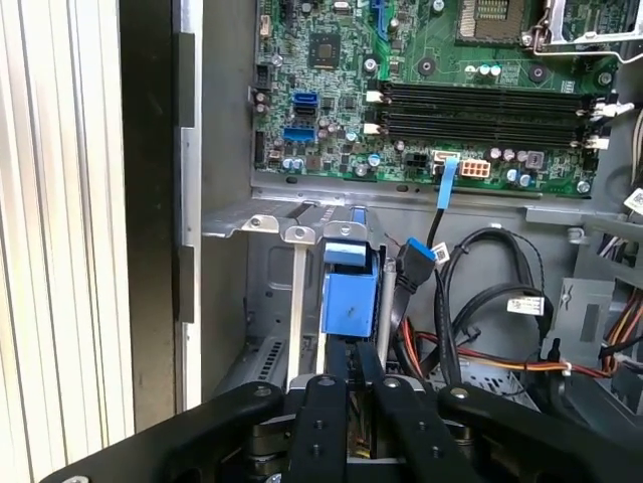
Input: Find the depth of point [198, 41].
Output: about 14.1 cm
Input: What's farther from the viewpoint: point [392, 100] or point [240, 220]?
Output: point [392, 100]
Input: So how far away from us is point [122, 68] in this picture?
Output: about 13.9 cm
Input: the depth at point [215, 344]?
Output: about 24.7 cm
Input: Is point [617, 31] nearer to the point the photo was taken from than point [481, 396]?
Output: no
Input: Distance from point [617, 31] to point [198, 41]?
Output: about 27.0 cm
